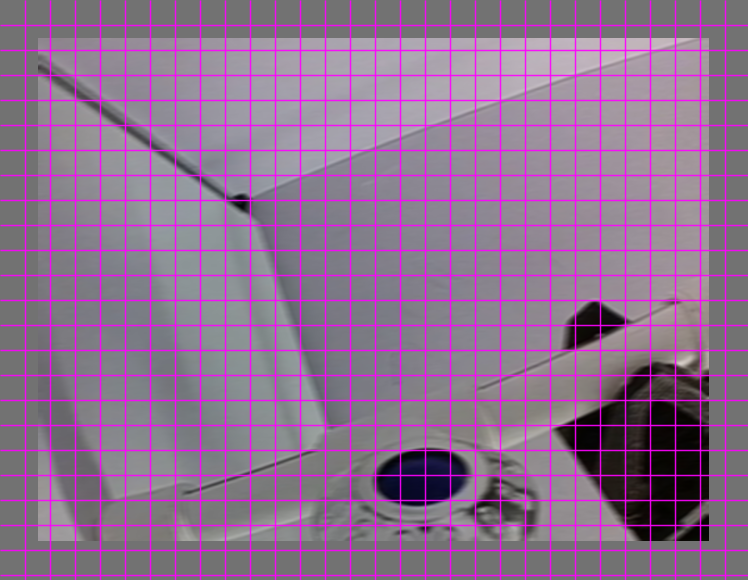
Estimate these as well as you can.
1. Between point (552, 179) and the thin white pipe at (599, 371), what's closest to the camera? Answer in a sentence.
Comparing point (552, 179) with the thin white pipe at (599, 371), the nearer to the camera is the thin white pipe at (599, 371).
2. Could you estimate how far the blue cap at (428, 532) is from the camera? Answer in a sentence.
The depth of the blue cap at (428, 532) is 0.08 meters.
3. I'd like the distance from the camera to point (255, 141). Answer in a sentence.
The depth of point (255, 141) is 0.62 meters.
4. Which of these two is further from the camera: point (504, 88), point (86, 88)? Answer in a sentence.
Ranking point (504, 88) and point (86, 88) by depth, the farther comes out as point (504, 88).
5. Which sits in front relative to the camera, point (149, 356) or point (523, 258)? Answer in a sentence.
Between point (149, 356) and point (523, 258), the one more in the foreground is point (149, 356).
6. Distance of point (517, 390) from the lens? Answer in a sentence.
Measured from the camera, point (517, 390) is 0.19 meters away.
